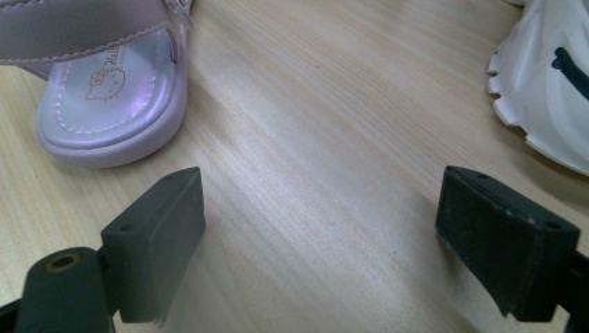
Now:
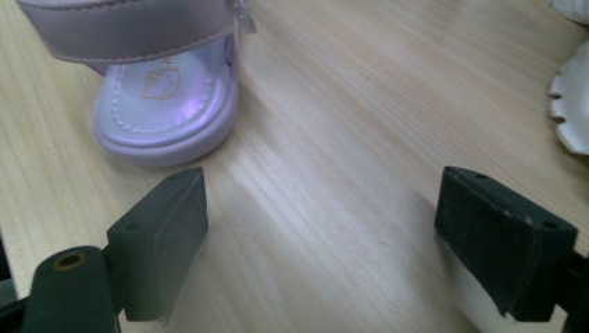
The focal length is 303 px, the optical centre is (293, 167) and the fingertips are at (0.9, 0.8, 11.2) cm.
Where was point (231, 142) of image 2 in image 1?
[182, 137]
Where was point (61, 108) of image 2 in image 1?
[7, 117]
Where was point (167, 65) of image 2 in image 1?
[111, 66]
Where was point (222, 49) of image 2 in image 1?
[168, 47]
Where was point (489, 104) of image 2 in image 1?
[433, 85]
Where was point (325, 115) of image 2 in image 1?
[276, 106]
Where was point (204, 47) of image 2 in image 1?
[149, 46]
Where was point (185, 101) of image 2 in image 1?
[129, 100]
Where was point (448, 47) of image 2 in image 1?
[394, 33]
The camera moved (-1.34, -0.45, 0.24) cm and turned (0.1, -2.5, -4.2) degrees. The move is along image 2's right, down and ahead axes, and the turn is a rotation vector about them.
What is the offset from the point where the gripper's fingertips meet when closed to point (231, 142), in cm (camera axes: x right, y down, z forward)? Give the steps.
In image 1: (182, 137)
Lens distortion: small
With the camera's turn undone = (182, 137) rotated by (-0.1, 2.5, 4.2) degrees = (199, 131)
Shift in x = 199 - 231 = -32 px
Pixels from centre = 199 - 293 = -94 px
Depth = (focal length · move right - pixels from centre · move ahead) / shift = (303 · (-1.34) - (-94) · 0.24) / (-32) = (-406.02 - (-22.56)) / (-32) = -383.46 / (-32) = 12.0 cm
Right of the camera = (x - centre x) · depth / focal length = (231 - 293) · 12.0 / 303 = -2.5 cm
Down from the camera = (y - centre y) · depth / focal length = (142 - 167) · 12.0 / 303 = -1.0 cm
Offset = (right, down, depth) - fingertips = (-2.5, -1.0, 12.0) - (0.9, 0.8, 11.2) = (-3.4, -1.8, 0.8) cm
If I closed now, would that point be between the fingertips? maybe
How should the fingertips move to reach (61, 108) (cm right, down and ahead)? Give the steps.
In image 1: (7, 117)
Lens distortion: small
With the camera's turn undone = (7, 117) rotated by (-0.1, 2.5, 4.2) degrees = (35, 100)
Shift in x = 35 - 61 = -26 px
Pixels from centre = 35 - 293 = -258 px
Depth = (focal length · move right - pixels from centre · move ahead) / shift = (303 · (-1.34) - (-258) · 0.24) / (-26) = (-406.02 - (-61.92)) / (-26) = -344.1 / (-26) = 13.2 cm
Right of the camera = (x - centre x) · depth / focal length = (61 - 293) · 13.2 / 303 = -10.1 cm
Down from the camera = (y - centre y) · depth / focal length = (108 - 167) · 13.2 / 303 = -2.6 cm
Offset = (right, down, depth) - fingertips = (-10.1, -2.6, 13.2) - (0.9, 0.8, 11.2) = (-11.0, -3.4, 2.0) cm
If I closed now, would that point be between the fingertips? no
